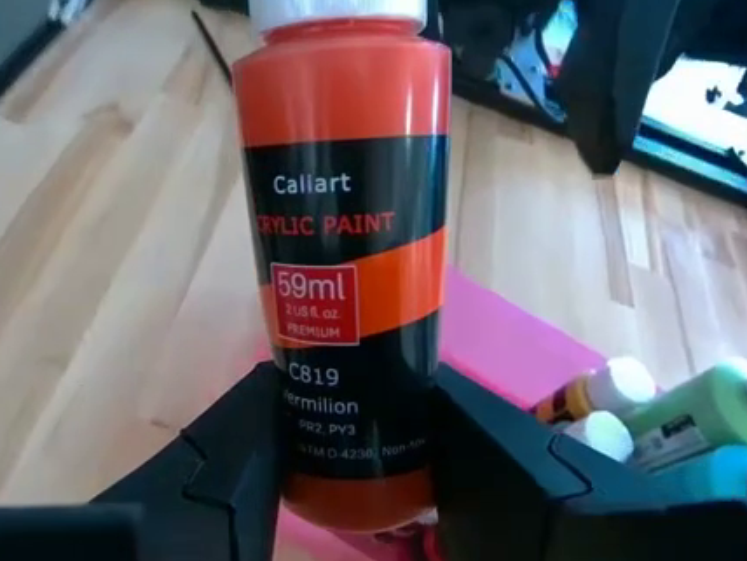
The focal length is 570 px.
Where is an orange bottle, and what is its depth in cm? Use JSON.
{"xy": [341, 88], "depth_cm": 7.3}
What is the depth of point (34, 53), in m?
0.463
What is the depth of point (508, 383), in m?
0.403
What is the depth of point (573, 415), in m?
0.321
